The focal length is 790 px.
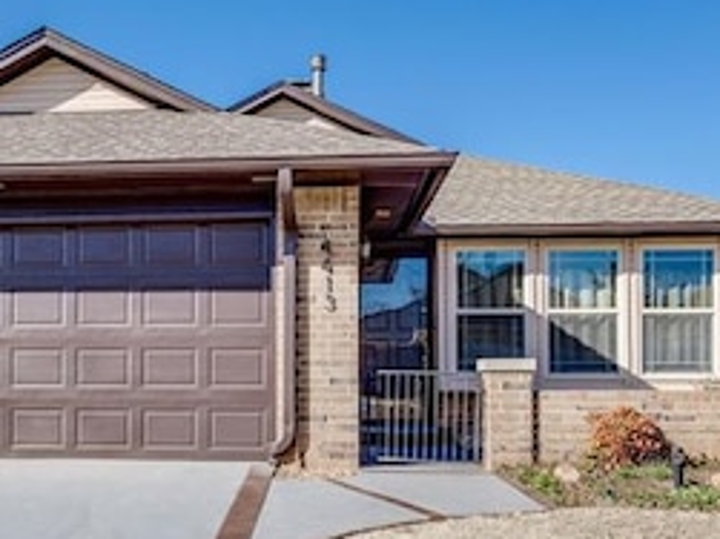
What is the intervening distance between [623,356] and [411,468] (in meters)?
4.51

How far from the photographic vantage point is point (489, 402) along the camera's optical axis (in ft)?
27.1

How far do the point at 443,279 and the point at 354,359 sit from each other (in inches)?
150

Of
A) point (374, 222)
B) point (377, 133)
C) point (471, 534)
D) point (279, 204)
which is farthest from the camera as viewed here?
point (377, 133)

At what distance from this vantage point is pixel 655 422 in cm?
847

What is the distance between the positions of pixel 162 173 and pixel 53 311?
1834mm

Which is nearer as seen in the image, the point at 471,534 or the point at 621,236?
the point at 471,534

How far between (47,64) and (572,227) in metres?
7.51

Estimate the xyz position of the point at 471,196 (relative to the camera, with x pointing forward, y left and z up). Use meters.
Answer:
(12.17, -1.53, 1.03)

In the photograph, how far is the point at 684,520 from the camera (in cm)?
640

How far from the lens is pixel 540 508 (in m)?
6.47

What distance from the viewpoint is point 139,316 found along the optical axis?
7690mm

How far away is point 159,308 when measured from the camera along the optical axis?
772 centimetres

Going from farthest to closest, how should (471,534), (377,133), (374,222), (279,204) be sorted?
(377,133), (374,222), (279,204), (471,534)

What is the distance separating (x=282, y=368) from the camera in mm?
7584

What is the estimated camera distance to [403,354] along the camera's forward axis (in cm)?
1204

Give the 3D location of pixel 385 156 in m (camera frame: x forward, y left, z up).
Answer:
(7.45, -0.18, 1.01)

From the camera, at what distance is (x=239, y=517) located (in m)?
5.66

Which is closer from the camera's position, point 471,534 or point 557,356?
point 471,534

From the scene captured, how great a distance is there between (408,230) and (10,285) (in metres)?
5.20

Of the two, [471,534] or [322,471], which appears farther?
[322,471]

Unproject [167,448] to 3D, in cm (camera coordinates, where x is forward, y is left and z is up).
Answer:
(760, 194, -181)

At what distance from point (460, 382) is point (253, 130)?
4.54 metres
